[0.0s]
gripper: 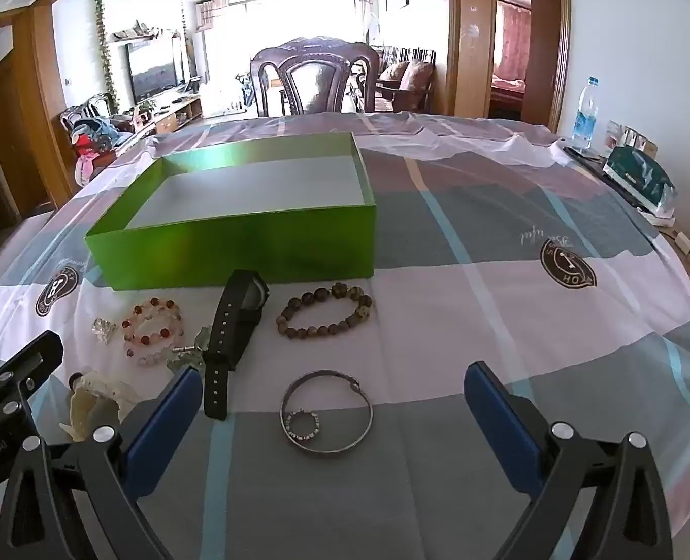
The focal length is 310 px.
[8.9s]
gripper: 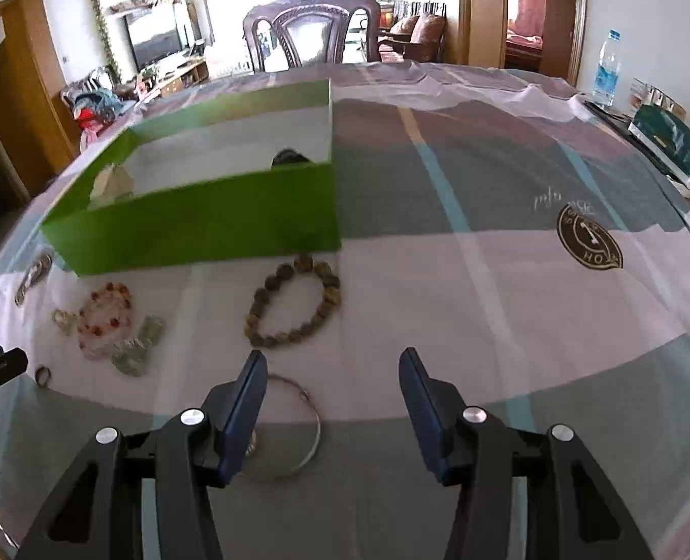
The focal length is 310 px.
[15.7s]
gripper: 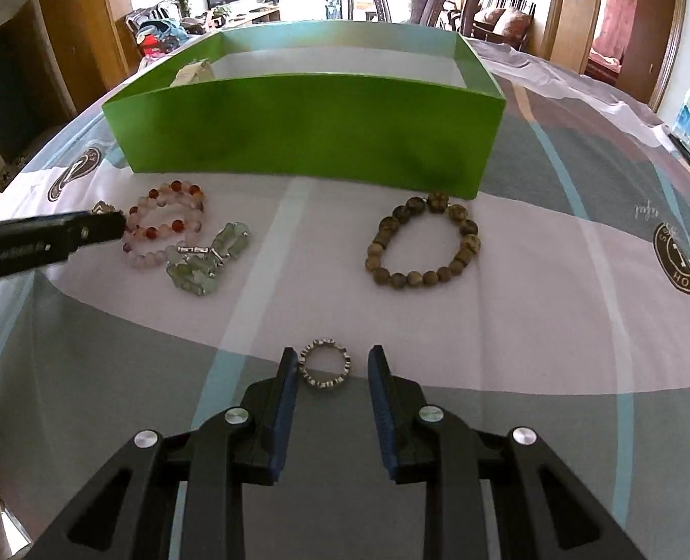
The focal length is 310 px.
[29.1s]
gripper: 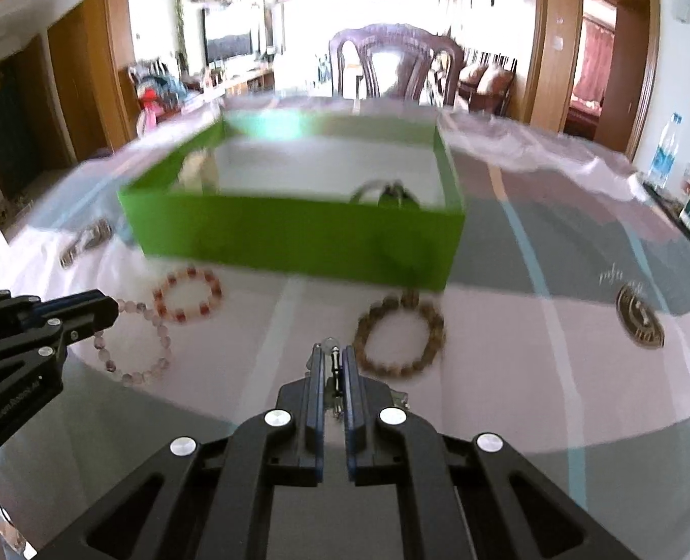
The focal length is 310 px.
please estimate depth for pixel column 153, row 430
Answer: about 14.9 cm
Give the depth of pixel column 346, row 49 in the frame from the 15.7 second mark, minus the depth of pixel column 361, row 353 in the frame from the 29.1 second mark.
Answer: 8.2 cm
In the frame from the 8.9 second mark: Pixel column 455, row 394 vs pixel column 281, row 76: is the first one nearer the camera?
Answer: yep
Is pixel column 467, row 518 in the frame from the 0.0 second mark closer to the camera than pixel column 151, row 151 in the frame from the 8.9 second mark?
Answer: yep
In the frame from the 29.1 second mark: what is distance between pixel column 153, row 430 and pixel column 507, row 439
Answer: about 21.4 cm
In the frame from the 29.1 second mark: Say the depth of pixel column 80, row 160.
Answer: about 277.4 cm
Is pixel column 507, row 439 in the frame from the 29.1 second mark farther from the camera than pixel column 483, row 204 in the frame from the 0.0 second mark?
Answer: nope
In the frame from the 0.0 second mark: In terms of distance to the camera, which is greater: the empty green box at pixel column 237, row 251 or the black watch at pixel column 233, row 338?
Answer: the empty green box
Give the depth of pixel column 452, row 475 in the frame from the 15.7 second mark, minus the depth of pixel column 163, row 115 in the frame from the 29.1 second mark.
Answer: -228.3 cm
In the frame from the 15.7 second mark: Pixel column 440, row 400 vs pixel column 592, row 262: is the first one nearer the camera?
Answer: yep
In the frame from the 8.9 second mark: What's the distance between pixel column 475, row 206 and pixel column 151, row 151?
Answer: about 39.5 cm
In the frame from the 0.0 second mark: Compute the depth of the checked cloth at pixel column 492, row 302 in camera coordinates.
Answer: about 25.6 cm
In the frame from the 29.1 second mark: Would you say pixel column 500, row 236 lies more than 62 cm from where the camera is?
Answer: nope
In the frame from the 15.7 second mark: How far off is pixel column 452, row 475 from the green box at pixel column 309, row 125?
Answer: about 17.5 cm
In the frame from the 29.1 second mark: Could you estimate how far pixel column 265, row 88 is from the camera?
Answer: about 408.6 cm
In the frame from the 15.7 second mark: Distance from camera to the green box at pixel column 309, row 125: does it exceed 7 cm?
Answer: yep
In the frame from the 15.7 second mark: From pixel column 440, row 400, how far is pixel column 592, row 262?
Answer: about 14.5 cm
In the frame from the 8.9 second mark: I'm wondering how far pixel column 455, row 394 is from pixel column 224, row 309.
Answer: about 16.6 cm
